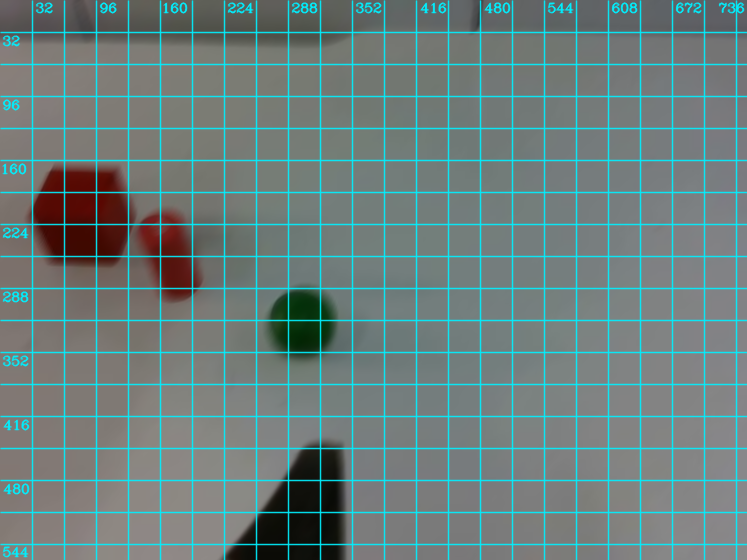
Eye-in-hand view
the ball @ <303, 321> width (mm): 42
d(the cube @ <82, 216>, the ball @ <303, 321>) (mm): 171
